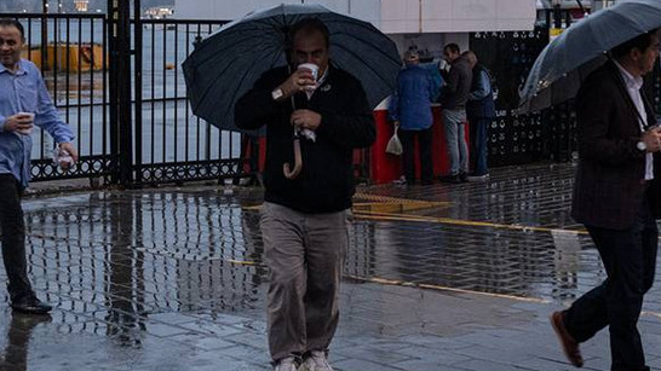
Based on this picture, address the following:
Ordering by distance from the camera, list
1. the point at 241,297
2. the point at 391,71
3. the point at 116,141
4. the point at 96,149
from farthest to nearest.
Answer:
the point at 96,149 > the point at 116,141 > the point at 241,297 > the point at 391,71

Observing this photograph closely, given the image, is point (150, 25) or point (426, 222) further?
point (150, 25)

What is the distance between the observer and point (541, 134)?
784 inches

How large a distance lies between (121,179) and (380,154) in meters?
2.93

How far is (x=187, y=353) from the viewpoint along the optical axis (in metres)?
7.92

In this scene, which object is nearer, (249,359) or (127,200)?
(249,359)

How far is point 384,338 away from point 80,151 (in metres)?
14.2

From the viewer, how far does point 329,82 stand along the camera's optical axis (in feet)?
23.3

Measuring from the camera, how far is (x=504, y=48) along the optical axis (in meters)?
18.9

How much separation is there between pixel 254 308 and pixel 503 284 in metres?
1.93

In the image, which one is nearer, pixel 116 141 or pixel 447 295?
pixel 447 295

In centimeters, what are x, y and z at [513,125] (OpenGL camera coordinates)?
(232, 77, -1941)

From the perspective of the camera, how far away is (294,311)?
7038mm

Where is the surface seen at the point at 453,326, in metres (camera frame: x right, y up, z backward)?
(0.70, -0.81, -8.72)

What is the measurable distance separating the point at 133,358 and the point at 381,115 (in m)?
9.44

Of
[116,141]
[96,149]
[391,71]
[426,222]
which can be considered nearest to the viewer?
[391,71]

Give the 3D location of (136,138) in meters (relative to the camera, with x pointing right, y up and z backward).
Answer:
(-2.07, 0.50, -16.22)

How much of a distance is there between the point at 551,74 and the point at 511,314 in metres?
2.45

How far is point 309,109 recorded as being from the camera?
274 inches

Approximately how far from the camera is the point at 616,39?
6.91 meters

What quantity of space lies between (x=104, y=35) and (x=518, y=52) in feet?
18.2

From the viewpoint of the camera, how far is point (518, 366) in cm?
769

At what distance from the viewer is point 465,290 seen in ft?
32.9
